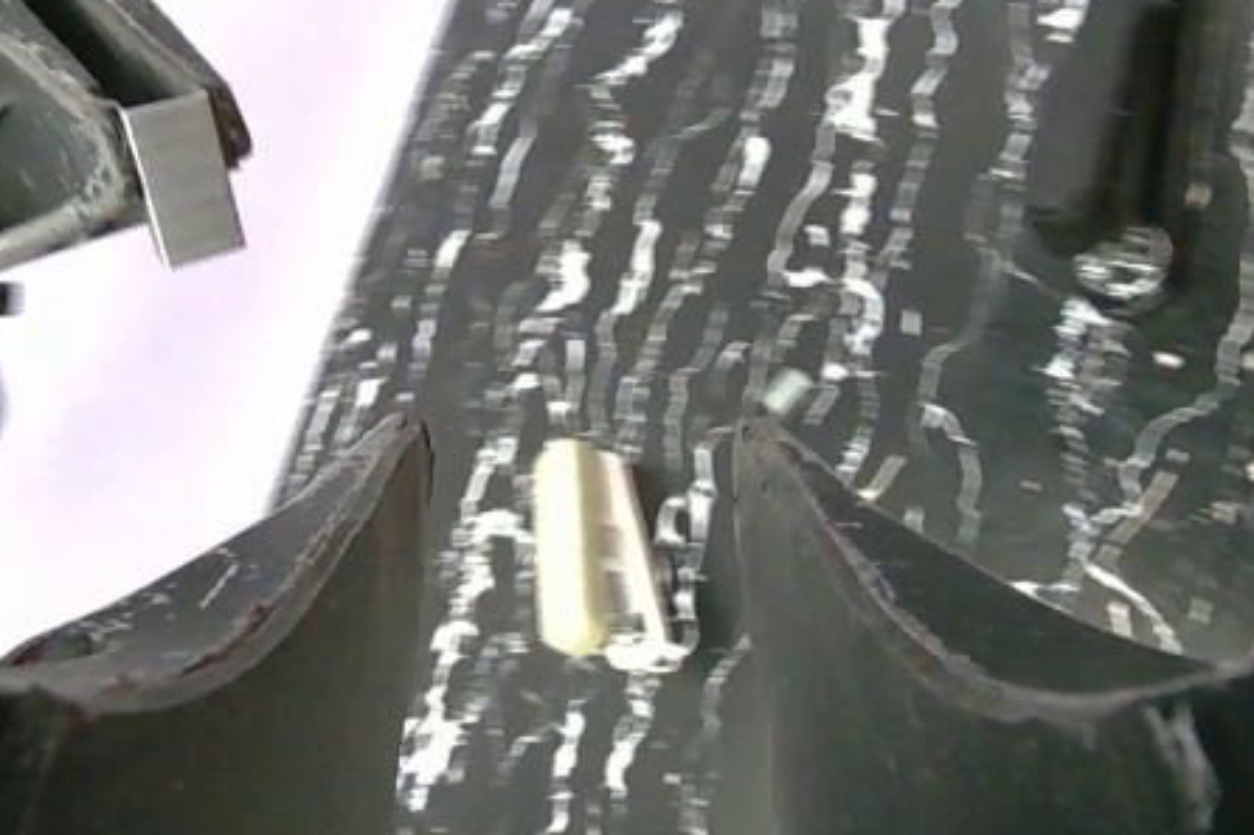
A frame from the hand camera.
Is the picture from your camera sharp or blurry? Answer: It's rather blurry, with soft and smeared detail.
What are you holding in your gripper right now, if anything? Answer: Nothing that I can see
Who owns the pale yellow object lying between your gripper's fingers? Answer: I can't tell who owns it from the photo.
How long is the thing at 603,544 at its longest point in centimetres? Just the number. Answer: 9.8
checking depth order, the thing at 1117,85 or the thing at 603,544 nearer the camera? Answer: thing at 1117,85
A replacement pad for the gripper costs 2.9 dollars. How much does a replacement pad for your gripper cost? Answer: A replacement pad costs 2.9 dollars.
